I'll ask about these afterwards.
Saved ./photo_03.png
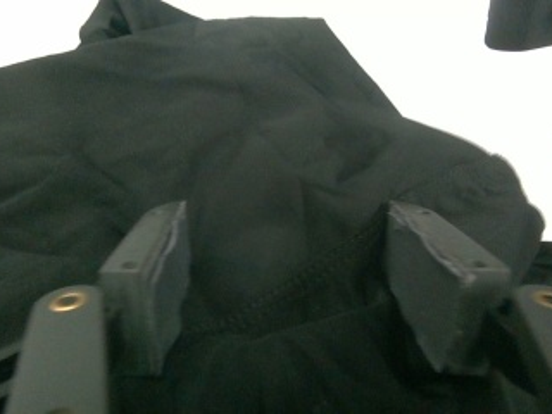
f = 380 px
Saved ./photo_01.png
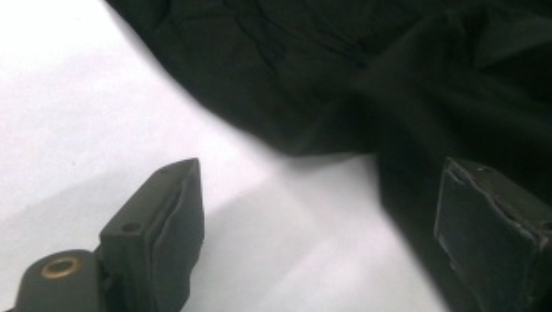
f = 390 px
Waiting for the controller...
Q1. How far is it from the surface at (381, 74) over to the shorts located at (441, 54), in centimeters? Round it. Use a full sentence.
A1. Taking depth into account, the surface at (381, 74) and the shorts located at (441, 54) are 4 cm apart.

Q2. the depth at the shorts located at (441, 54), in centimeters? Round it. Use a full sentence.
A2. The camera sees the shorts located at (441, 54) at a depth of 18 cm.

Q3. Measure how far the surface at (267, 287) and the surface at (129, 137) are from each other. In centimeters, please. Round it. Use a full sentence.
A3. The segment joining the surface at (267, 287) and the surface at (129, 137) has a length of 7 cm.

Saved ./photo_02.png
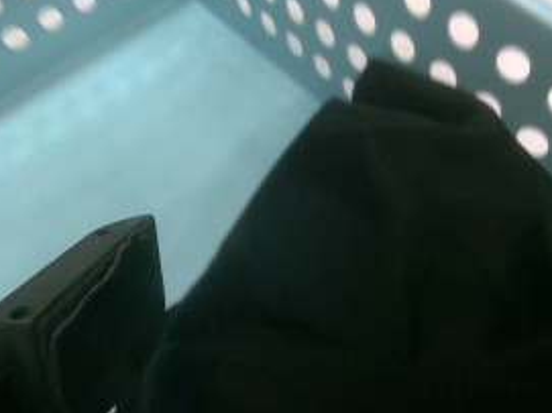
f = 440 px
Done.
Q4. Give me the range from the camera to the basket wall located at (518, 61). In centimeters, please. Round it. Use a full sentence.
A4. From the lens, the basket wall located at (518, 61) is about 10 cm away.

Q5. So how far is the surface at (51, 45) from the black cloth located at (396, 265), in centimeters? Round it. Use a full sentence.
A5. The straight-line distance between the surface at (51, 45) and the black cloth located at (396, 265) is 16 cm.

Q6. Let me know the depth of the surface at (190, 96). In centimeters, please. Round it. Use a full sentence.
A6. In camera coordinates, the surface at (190, 96) has a depth of 19 cm.

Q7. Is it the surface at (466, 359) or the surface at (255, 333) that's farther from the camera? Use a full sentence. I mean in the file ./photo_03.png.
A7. Given the surface at (466, 359) and the surface at (255, 333), the farther one from the lens is the surface at (255, 333).

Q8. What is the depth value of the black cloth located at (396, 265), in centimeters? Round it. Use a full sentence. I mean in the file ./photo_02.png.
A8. Measured from the camera, the black cloth located at (396, 265) is 12 cm away.

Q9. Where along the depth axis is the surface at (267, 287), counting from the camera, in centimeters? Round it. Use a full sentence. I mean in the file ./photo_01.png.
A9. The surface at (267, 287) has a depth from the camera of 12 cm.

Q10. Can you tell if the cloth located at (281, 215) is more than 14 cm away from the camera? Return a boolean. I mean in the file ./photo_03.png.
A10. false

